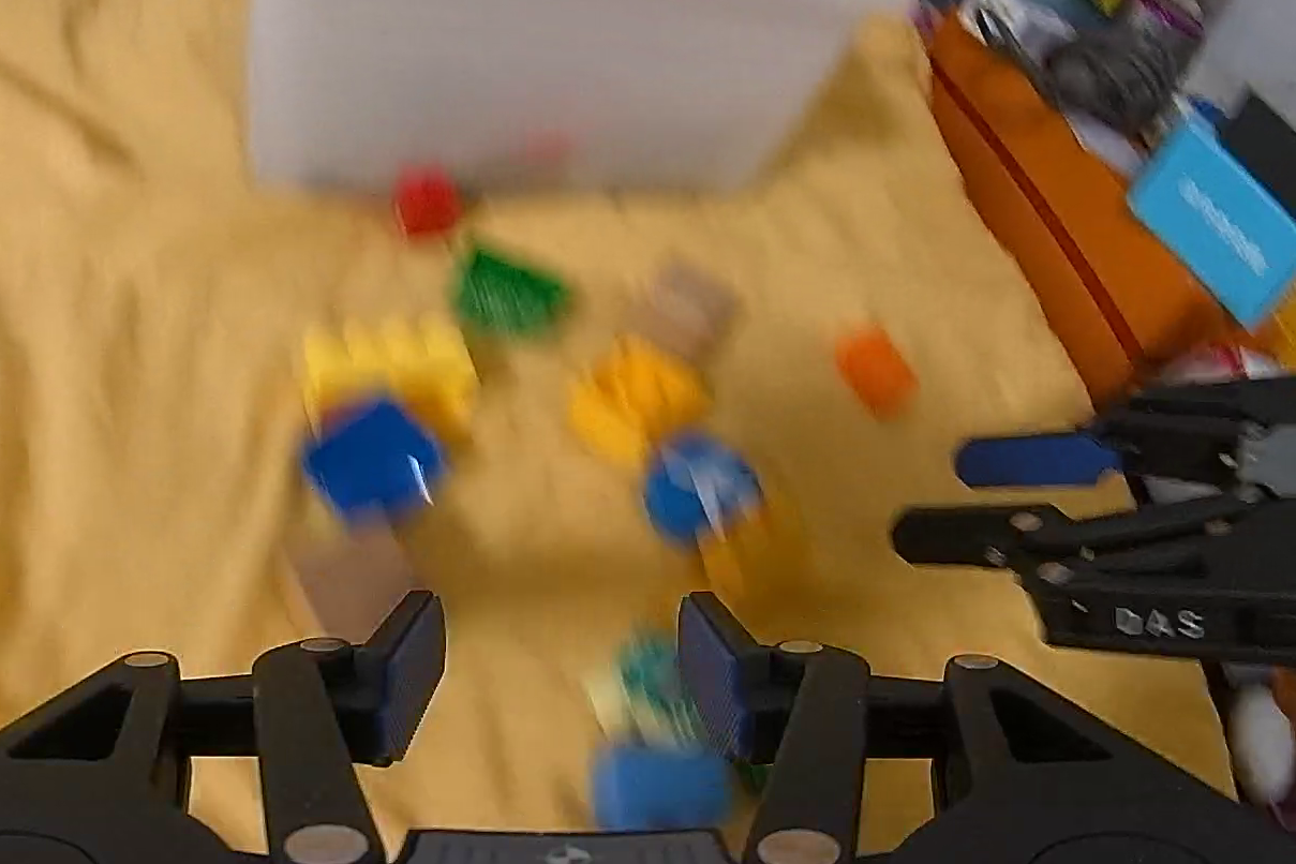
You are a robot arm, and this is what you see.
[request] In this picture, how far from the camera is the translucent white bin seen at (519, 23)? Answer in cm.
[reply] 24.8 centimeters
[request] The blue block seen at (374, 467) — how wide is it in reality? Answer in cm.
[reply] 3.5 centimeters
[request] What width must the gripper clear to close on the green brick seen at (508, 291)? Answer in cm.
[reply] 3.9 centimeters
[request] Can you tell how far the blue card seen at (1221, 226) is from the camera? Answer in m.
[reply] 0.288 meters
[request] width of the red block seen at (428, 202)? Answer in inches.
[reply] 1.0 inches
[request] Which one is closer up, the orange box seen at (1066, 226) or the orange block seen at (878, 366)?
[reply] The orange block
